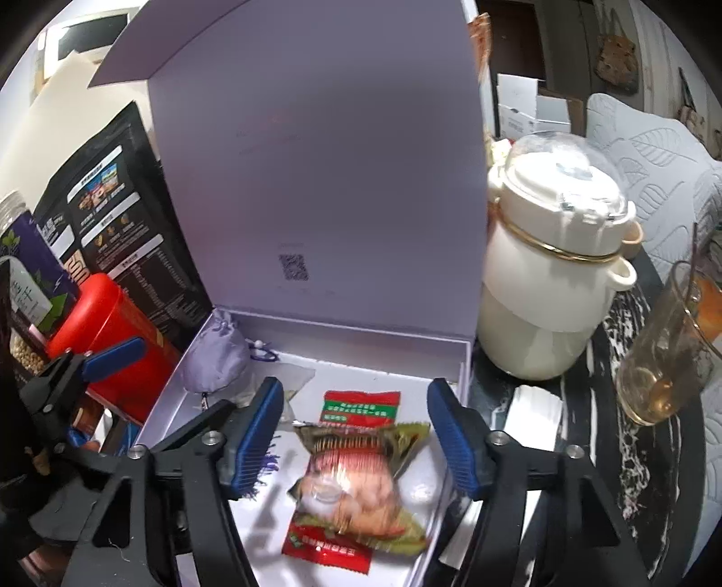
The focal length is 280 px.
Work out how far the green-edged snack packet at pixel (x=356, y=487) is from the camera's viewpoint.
Looks like 106 mm.
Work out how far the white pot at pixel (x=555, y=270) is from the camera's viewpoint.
Looks like 107 mm.
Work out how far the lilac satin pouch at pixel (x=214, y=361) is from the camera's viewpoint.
Looks like 186 mm.
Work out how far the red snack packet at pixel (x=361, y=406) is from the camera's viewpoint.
Looks like 192 mm.
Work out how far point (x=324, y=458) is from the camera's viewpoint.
Looks like 120 mm.
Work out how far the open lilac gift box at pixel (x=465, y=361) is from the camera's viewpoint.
Looks like 156 mm.
